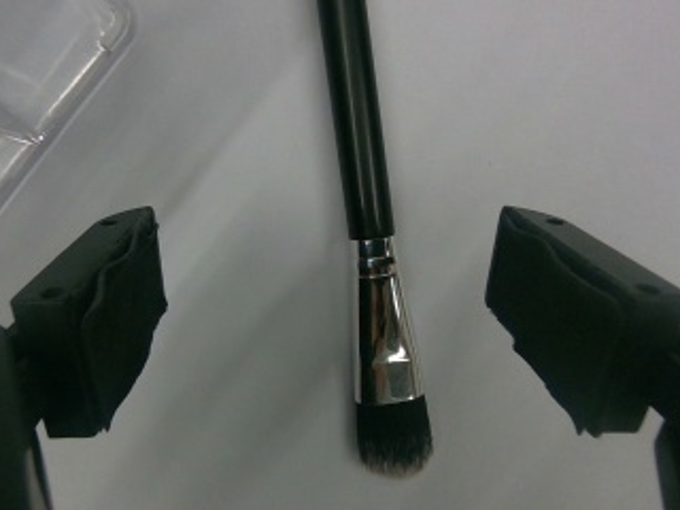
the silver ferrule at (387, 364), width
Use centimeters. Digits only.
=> 1.4
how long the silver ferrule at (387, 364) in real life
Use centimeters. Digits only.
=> 4.5
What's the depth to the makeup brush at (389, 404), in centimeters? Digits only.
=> 12.6
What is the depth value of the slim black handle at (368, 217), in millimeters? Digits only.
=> 118
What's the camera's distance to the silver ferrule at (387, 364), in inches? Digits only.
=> 4.9
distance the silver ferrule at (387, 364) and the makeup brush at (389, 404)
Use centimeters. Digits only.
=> 1.2
